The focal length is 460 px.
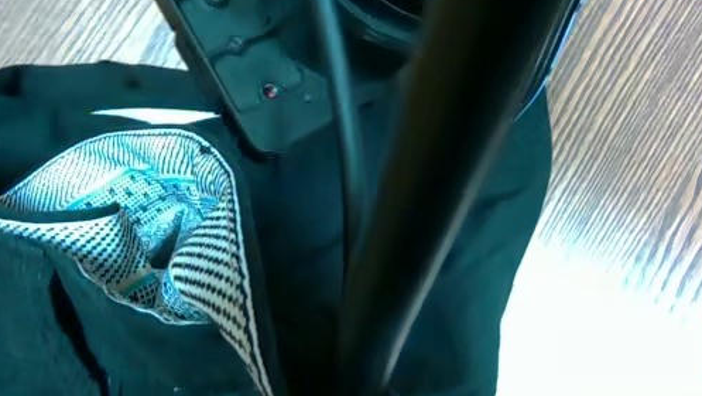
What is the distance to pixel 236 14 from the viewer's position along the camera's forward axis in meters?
0.125

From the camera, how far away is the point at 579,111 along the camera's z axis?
0.790 ft

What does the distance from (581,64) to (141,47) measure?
0.753 feet

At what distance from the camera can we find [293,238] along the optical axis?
240mm

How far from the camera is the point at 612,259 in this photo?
0.245 meters

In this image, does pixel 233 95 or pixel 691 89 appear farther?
pixel 691 89

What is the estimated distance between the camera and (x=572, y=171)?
0.794 feet

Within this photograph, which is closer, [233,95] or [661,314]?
[233,95]

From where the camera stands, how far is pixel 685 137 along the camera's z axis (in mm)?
244

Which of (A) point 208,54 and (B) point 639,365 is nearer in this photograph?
(A) point 208,54

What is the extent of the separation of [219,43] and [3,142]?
181mm

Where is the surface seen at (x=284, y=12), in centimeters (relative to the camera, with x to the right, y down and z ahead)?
(-1.8, -5.0, 12.1)

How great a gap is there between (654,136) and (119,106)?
28.1cm

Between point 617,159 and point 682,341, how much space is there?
102mm

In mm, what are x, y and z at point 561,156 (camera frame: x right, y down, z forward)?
(110, -22, 242)

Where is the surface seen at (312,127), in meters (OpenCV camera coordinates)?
(-0.011, -0.021, 0.135)

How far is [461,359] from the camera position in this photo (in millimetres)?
242

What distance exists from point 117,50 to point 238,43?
0.468 ft

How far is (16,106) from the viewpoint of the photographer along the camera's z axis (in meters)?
0.230

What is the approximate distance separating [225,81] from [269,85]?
0.012m

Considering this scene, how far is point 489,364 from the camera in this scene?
0.796 feet
